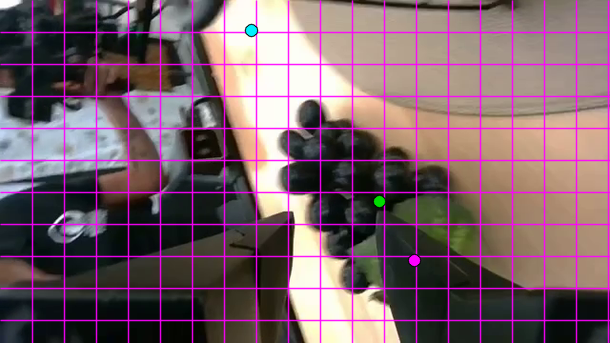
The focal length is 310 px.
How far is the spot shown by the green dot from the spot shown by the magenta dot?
6.7 centimetres
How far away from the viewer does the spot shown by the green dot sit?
13.6 centimetres
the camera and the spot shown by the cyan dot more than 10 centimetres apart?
Yes
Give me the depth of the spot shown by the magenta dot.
7.0 centimetres
